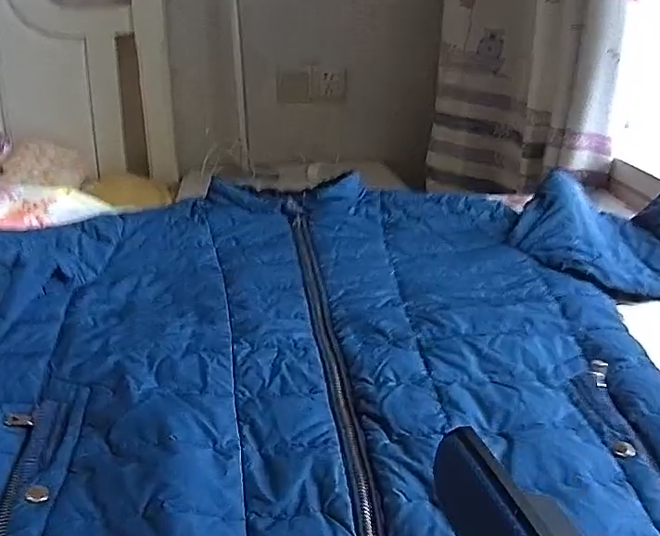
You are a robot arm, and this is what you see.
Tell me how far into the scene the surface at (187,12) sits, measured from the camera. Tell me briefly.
Roughly 122.5 cm from the viewpoint.
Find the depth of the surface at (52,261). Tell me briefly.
50.5 cm, roughly.
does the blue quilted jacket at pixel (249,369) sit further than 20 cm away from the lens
Yes.
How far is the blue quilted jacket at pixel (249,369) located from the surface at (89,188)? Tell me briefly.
The distance is about 95.6 cm.
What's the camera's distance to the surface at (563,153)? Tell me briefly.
Somewhere near 82.3 cm.
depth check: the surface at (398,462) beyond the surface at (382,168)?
No.
